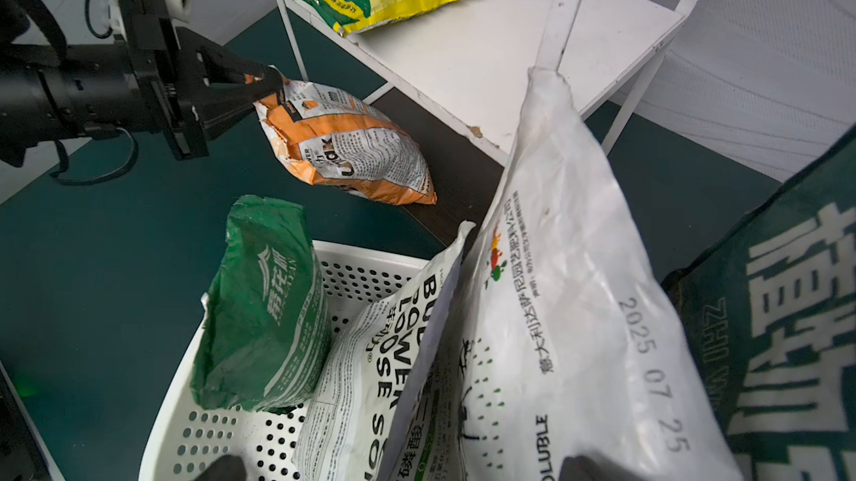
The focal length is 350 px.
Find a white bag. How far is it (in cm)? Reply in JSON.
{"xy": [563, 374], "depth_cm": 10.7}
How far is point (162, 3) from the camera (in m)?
0.238
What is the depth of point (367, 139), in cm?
31.5
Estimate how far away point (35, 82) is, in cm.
21.8
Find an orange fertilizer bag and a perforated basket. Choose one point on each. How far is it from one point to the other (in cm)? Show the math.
Orange fertilizer bag: pixel (339, 143), depth ≈ 30.0 cm
Perforated basket: pixel (194, 434), depth ≈ 28.5 cm
Gap in the image plane ≈ 25.6 cm
Depth gap = 30.0 − 28.5 = 1.5 cm
Distance = √(gap in the image plane² + depth gap²) = √(25.6² + 1.5²) = 25.6 cm
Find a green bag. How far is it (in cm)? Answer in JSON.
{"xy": [267, 327], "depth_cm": 21.2}
